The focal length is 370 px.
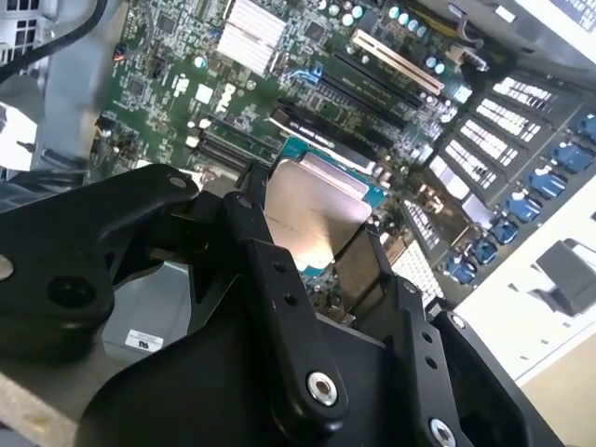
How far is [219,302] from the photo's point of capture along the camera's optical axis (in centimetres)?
9.2

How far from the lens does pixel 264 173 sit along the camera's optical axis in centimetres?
13.9

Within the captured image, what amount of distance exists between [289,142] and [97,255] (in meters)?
0.080

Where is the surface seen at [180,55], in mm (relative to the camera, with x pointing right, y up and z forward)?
(-98, 140, 305)

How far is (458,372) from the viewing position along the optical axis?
0.102m

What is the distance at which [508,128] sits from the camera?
0.888 ft

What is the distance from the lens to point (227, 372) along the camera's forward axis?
6.6 cm

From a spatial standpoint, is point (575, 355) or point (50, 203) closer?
point (50, 203)

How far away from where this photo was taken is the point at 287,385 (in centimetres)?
6.0

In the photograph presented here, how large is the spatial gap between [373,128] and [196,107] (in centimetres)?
16.1

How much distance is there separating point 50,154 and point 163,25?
0.180 m

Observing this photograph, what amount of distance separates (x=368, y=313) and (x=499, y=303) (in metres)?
0.448

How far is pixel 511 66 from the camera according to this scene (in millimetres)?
255

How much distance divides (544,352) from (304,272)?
55.5 centimetres

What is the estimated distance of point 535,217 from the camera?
9.36 inches

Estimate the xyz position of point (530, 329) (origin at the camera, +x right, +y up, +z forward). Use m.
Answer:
(0.329, -0.150, 0.514)

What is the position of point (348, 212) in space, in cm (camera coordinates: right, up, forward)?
(2.0, 0.4, 14.4)

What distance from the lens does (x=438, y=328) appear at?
0.112m

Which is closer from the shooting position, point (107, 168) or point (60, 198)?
point (60, 198)

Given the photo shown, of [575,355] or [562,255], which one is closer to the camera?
[562,255]

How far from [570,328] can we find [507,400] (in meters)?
0.555

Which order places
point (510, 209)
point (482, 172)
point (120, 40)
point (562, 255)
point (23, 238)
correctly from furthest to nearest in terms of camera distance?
point (562, 255)
point (120, 40)
point (482, 172)
point (510, 209)
point (23, 238)

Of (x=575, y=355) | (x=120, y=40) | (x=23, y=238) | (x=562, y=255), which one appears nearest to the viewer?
(x=23, y=238)
